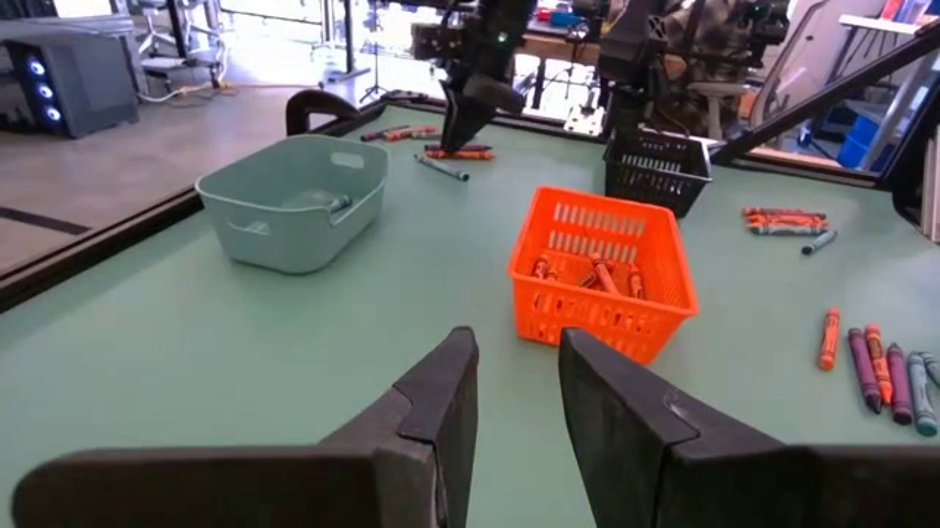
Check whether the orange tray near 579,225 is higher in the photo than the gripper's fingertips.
Yes.
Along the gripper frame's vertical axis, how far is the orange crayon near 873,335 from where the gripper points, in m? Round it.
The gripper should go 0.12m down.
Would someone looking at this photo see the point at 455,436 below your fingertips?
Yes.
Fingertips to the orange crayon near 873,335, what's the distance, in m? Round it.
Close to 0.40m.
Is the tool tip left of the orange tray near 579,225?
yes
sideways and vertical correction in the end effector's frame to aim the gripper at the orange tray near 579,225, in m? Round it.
The gripper should go 0.08m right and 0.05m down.
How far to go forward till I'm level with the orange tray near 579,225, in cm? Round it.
That'd be 31cm.
